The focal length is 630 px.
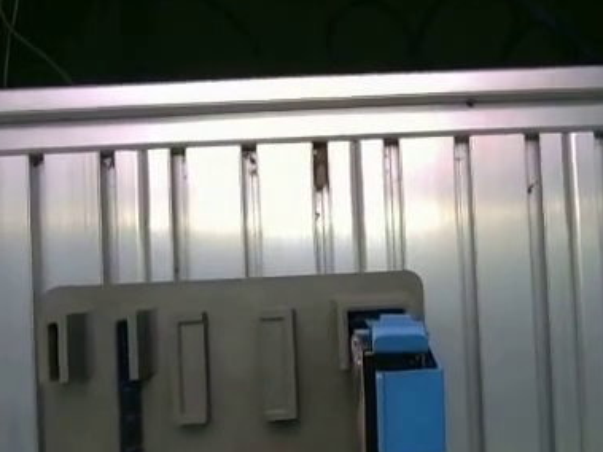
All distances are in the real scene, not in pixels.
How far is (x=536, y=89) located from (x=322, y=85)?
12.1 centimetres

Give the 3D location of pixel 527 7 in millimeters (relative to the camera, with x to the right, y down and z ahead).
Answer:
(429, -414, 1195)

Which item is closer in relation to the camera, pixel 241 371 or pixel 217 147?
pixel 241 371

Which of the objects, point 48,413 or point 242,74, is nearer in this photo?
point 48,413

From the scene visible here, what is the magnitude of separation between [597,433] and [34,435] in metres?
0.314

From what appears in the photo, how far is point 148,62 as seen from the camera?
1.232 meters

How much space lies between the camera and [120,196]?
36.5cm

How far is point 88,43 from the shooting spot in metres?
1.246

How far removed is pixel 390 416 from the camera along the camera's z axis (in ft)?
0.611

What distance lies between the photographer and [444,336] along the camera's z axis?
34.4 cm

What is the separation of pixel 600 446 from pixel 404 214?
6.70 inches

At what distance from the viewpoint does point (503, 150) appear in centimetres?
35.4

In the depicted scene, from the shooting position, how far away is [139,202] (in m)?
0.364

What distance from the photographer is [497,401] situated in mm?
339

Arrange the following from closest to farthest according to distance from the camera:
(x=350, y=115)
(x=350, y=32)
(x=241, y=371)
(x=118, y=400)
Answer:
1. (x=118, y=400)
2. (x=241, y=371)
3. (x=350, y=115)
4. (x=350, y=32)

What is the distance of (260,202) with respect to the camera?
36.2cm

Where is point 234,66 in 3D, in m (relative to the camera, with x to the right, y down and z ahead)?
(-0.123, -0.297, 1.218)

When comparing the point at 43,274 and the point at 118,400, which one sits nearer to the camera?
the point at 118,400

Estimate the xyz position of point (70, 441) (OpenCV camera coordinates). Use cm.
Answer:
(-12.5, 11.7, 34.3)

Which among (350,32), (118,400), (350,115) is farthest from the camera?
(350,32)

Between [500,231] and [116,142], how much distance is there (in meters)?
0.221

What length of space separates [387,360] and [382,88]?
0.677 feet

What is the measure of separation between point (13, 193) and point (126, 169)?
65mm
